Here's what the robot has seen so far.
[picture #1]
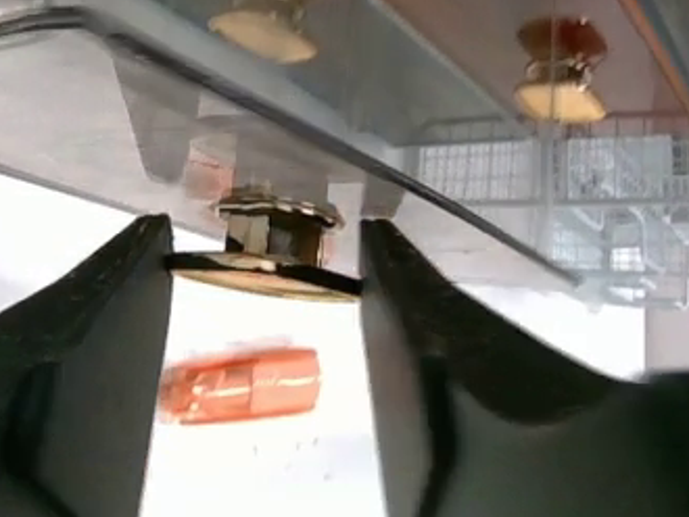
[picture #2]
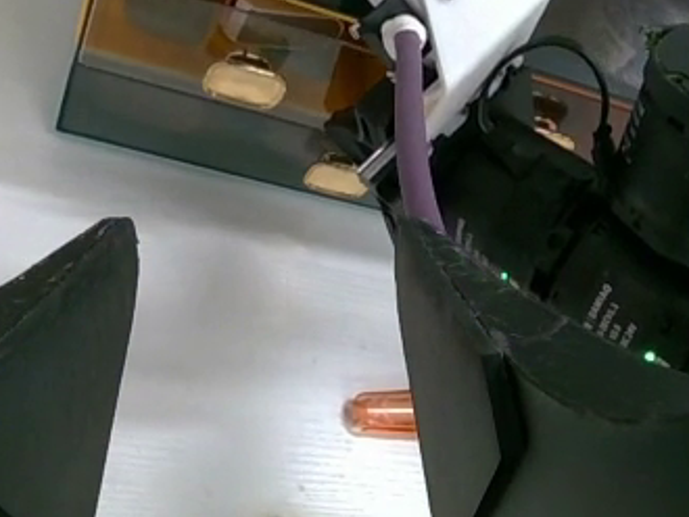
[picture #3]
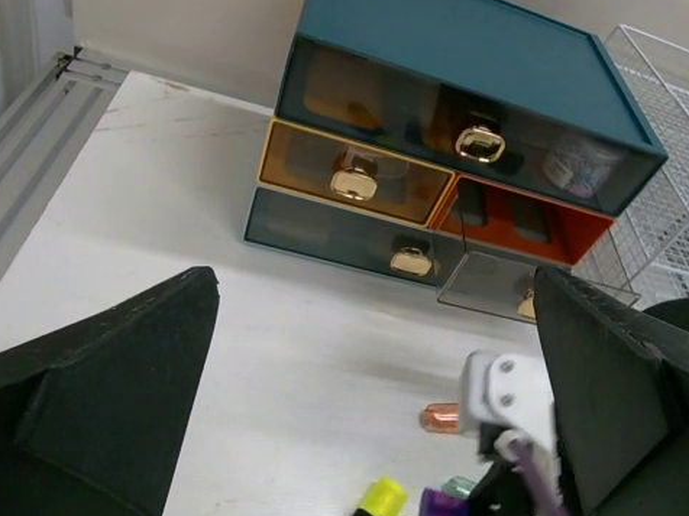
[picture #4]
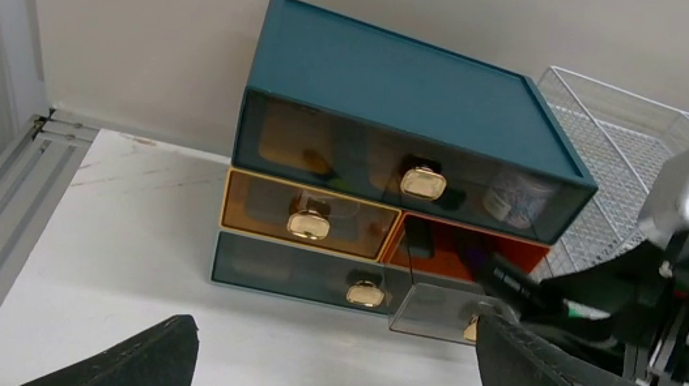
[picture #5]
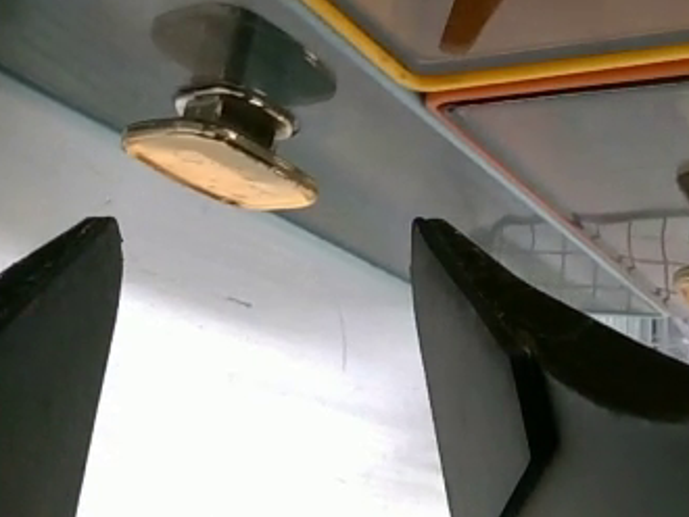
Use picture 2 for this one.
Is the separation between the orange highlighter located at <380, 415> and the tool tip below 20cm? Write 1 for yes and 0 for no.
0
